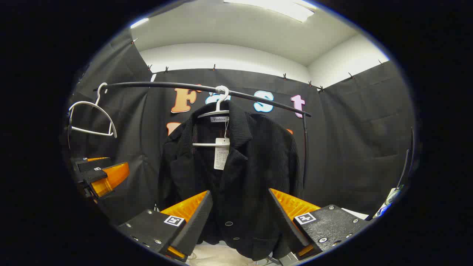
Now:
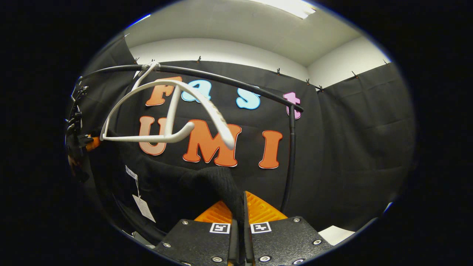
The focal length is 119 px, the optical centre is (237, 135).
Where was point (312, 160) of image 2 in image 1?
[318, 151]
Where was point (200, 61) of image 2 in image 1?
[216, 69]
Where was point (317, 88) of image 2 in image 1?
[318, 89]
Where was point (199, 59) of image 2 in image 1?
[214, 67]
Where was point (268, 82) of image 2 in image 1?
[277, 87]
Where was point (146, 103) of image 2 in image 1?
[171, 110]
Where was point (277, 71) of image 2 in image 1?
[283, 76]
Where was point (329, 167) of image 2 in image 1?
[332, 156]
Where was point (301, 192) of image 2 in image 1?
[311, 178]
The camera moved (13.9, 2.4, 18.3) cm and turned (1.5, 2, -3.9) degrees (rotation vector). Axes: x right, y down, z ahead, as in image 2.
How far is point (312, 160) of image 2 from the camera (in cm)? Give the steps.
In image 1: (318, 151)
Lens distortion: too large to triangulate
Depth by eye ≈ 81.6 cm
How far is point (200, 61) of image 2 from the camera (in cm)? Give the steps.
In image 1: (216, 69)
Lens distortion: too large to triangulate
Depth by eye ≈ 85.4 cm
